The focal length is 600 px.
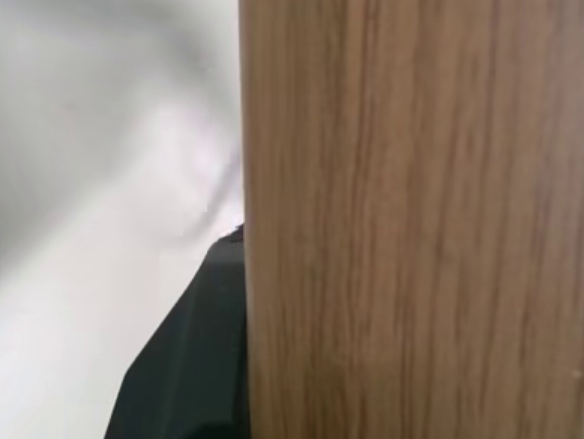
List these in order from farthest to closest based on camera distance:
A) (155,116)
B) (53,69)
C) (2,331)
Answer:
1. (155,116)
2. (53,69)
3. (2,331)

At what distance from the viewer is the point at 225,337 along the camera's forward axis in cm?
6.8

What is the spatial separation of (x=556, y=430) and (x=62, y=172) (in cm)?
22.8

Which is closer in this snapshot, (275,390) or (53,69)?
(275,390)

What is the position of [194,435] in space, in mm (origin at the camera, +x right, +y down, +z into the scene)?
(-9, 21, 59)

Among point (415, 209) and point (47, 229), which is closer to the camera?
point (415, 209)

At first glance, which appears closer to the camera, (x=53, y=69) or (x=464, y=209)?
(x=464, y=209)

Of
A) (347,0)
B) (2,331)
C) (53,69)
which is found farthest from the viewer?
(53,69)

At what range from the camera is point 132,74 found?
0.324 metres

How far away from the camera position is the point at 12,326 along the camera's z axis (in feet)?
0.668

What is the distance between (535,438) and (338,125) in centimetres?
3.7

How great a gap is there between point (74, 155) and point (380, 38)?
229 millimetres

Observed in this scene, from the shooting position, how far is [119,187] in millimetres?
283

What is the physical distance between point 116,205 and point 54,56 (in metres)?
0.072

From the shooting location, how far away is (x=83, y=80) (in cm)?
28.0

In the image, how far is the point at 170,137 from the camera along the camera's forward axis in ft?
1.134

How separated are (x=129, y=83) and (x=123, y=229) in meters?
0.090

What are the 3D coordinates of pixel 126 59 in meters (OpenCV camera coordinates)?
(-0.091, -0.089, 0.324)

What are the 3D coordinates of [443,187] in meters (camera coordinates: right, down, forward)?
(0.014, -0.003, 0.055)

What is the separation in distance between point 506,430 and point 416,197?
25 mm

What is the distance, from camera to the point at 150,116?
1.086ft

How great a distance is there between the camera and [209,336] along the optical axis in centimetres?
6.9

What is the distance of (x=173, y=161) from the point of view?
34.1cm
